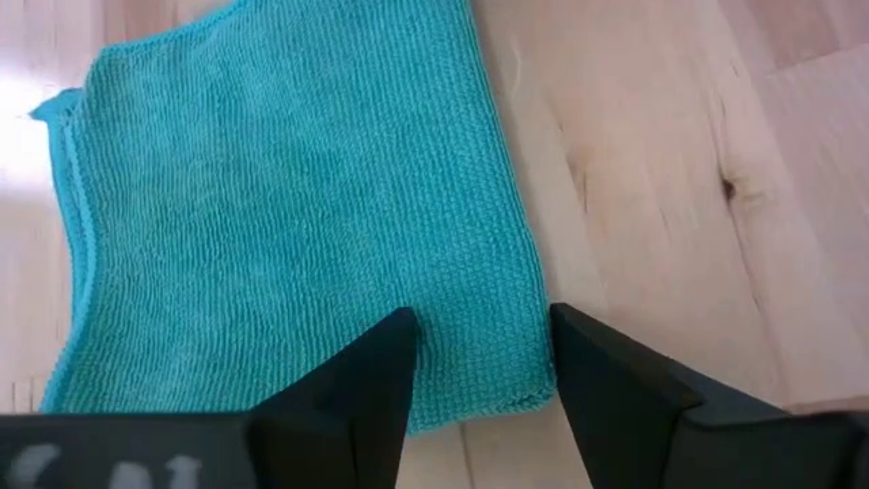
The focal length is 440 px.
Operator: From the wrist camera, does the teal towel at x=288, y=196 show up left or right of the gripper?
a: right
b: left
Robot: b
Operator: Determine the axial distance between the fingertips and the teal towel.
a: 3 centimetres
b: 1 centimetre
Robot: a
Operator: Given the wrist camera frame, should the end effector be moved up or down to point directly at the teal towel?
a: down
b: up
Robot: b
